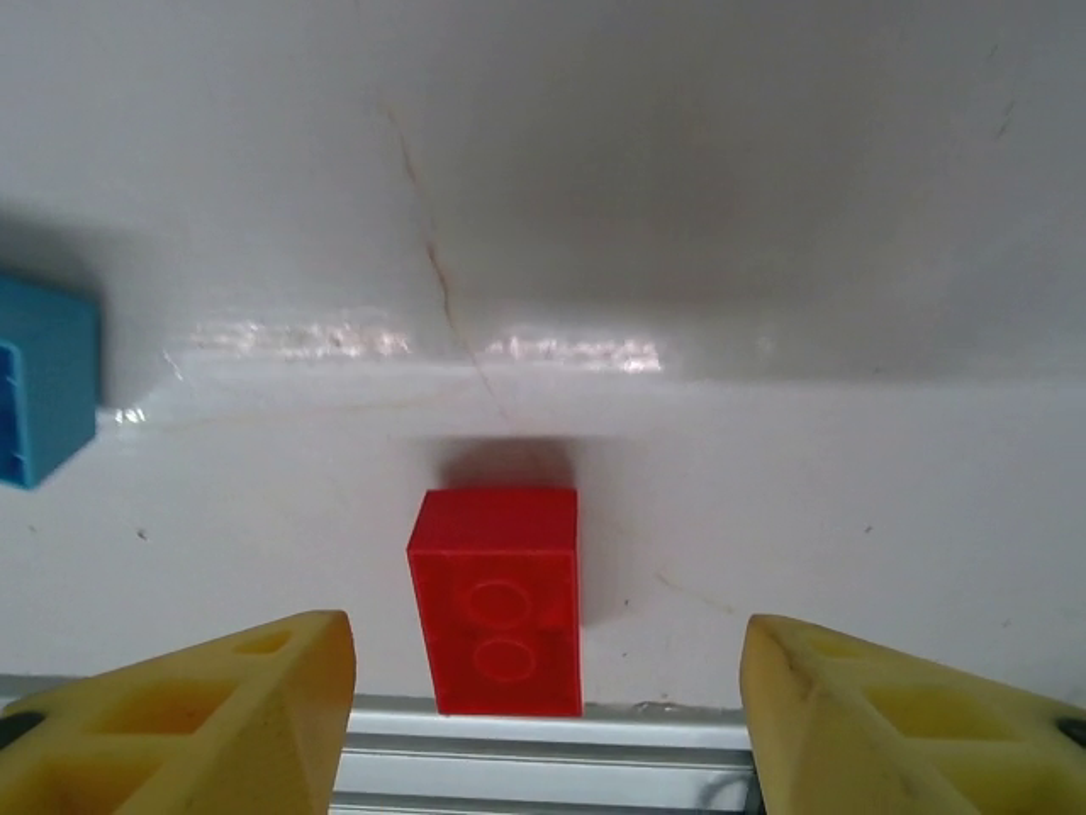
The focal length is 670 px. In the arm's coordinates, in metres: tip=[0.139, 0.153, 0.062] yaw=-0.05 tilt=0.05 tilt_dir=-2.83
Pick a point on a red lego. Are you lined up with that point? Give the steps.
Red lego: at (498, 620)
Going straight down, the gripper lands at: (560, 456)
Offset right in the picture ≈ -0.011 m
Offset up in the picture ≈ -0.025 m
Picture right, in the arm's axes = (cos(yaw), sin(yaw)) = (cos(-0.05), sin(-0.05)) = (0.999, -0.050)
Picture up, in the arm's axes = (-sin(yaw), cos(yaw)) = (0.050, 0.999)
Move = offset right × picture right + offset up × picture up = -0.011 × (0.999, -0.050) + (-0.025) × (0.050, 0.999) = (-0.012, -0.024) m
Goal = tip + move = (0.139, 0.153) + (-0.012, -0.024) = (0.127, 0.129) m
Distance to move = √((-0.012)² + (-0.024)²) = 0.027 m
Lined up (within 0.02 m)? 0.027 ≥ 0.02, so no
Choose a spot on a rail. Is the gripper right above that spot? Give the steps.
Rail: at (559, 747)
Going straight down, the gripper lands at: (560, 456)
Offset right in the picture ≈ 0.001 m
Offset up in the picture ≈ -0.098 m
Picture right, in the arm's axes = (cos(yaw), sin(yaw)) = (cos(-0.05), sin(-0.05)) = (0.999, -0.050)
Picture up, in the arm's axes = (-sin(yaw), cos(yaw)) = (0.050, 0.999)
Move = offset right × picture right + offset up × picture up = 0.001 × (0.999, -0.050) + (-0.098) × (0.050, 0.999) = (-0.004, -0.098) m
Goal = tip + move = (0.139, 0.153) + (-0.004, -0.098) = (0.135, 0.055) m
Distance to move = √((-0.004)² + (-0.098)²) = 0.098 m
Lined up (within 0.02 m)? 0.098 ≥ 0.02, so no
